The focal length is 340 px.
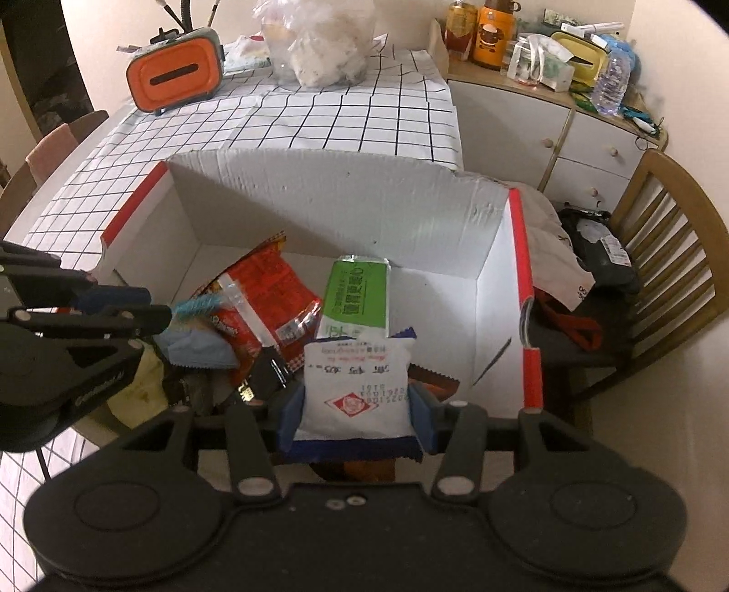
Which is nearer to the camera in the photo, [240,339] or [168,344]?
[168,344]

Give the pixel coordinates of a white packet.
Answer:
(355, 364)

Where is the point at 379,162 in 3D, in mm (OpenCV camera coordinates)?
(14, -100, 215)

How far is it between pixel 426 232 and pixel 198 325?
0.185 meters

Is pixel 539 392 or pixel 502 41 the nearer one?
pixel 539 392

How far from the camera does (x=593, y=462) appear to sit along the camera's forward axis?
0.180ft

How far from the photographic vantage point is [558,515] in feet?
0.142

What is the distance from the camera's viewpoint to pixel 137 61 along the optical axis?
1.304 ft

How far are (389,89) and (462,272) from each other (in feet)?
1.439

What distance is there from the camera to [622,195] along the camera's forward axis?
65.5 centimetres

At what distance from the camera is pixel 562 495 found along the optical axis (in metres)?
0.048

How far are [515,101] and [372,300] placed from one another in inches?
24.35

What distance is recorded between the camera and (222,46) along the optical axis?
48.3 cm

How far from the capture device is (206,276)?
0.295 metres

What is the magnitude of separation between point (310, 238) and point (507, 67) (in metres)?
0.656

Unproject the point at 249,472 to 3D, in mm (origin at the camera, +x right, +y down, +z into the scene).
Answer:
(-22, 33, 60)

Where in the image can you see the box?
(491, 282)

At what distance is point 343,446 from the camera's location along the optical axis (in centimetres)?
12.7

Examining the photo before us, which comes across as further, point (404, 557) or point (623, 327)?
point (623, 327)
